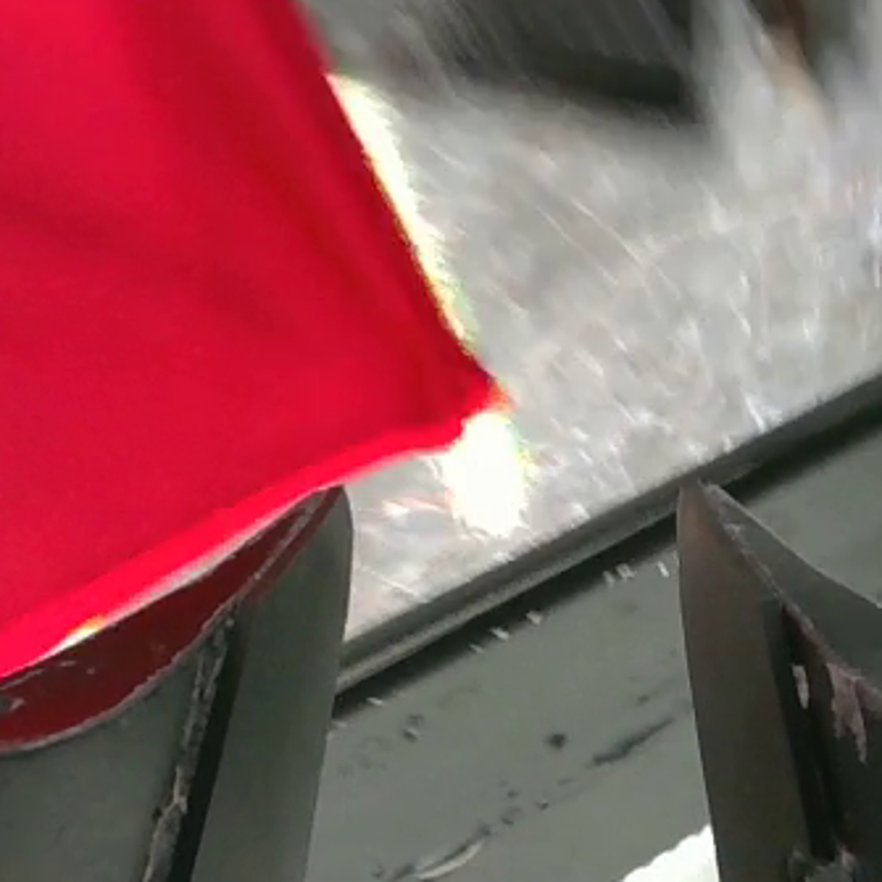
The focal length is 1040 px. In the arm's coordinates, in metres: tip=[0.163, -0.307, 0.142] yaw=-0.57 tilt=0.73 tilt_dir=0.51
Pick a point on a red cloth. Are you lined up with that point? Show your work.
Red cloth: pixel (48, 290)
Spot straight below the gripper: (321, 343)
Gap right in the image ≈ -0.063 m
Gap up in the image ≈ 0.018 m
Image right, in the arm's axes = (cos(yaw), sin(yaw)) = (cos(-0.57), sin(-0.57)) = (0.842, -0.540)
Image up, in the arm's axes = (-sin(yaw), cos(yaw)) = (0.540, 0.842)
Move = gap right × image right + gap up × image up = -0.063 × (0.842, -0.540) + 0.018 × (0.540, 0.842) = (-0.043, 0.049) m
Target = tip + move = (0.163, -0.307) + (-0.043, 0.049) = (0.120, -0.258) m
Distance to move = √((-0.043)² + 0.049²) = 0.065 m
Lined up (within 0.02 m)? 0.065 ≥ 0.02, so no
